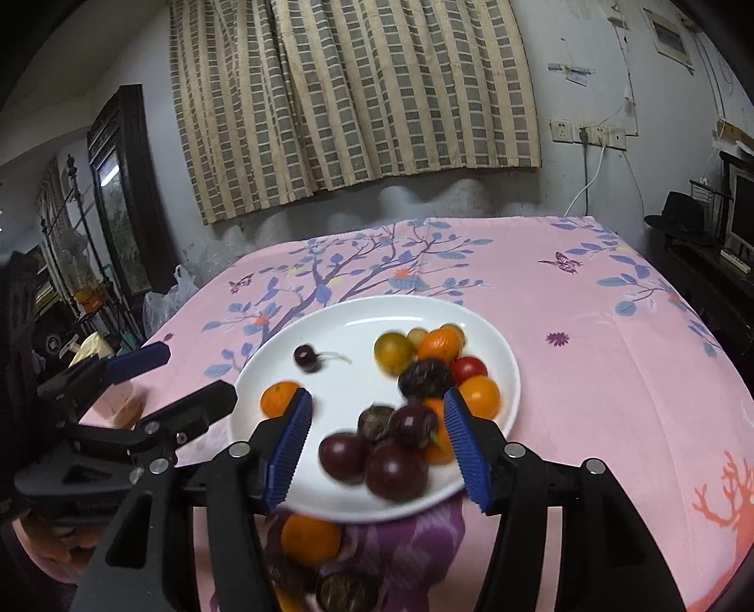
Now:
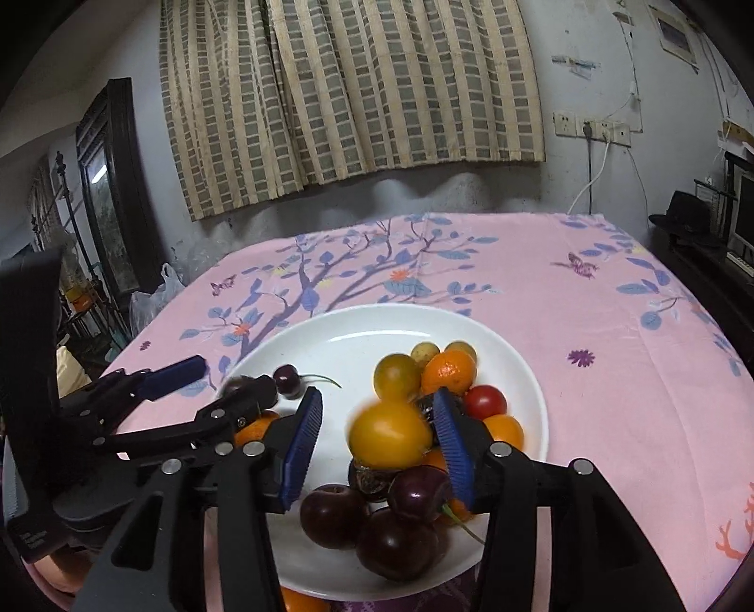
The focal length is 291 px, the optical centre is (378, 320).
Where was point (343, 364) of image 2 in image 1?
[354, 345]
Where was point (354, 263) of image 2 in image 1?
[362, 263]
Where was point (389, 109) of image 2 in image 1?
[393, 119]
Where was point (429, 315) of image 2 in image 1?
[426, 303]
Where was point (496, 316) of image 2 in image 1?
[485, 306]
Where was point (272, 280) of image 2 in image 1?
[288, 278]
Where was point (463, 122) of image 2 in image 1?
[463, 131]
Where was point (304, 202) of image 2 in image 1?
[313, 207]
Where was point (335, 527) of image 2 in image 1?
[347, 460]
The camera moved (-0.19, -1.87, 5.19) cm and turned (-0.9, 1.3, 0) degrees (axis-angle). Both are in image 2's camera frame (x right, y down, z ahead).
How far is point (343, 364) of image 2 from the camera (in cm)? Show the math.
Same point in image 1: (354, 345)
Lens distortion: small
Corrected for the turn = (354, 345) rotated by (0.9, -1.3, 0) degrees = (347, 340)
Parallax in y = 340 − 364 = -24 px
Pixels from centre = 340 − 320 = 20 px
Depth = (focal length × move down − pixels from centre × move ahead) ÷ parallax = (291 × (-1.87) − 20 × 5.19) ÷ (-24) = (-544.17 − 103.8) ÷ (-24) = -647.97 ÷ (-24) = 27.0 cm
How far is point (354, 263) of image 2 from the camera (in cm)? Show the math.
Same point in image 1: (362, 263)
Lens distortion: small
Corrected for the turn = (362, 263) rotated by (0.9, -1.3, 0) degrees = (355, 258)
Parallax in y = 258 − 263 = -5 px, too small to triangulate
Depth ≈ 45.6 cm
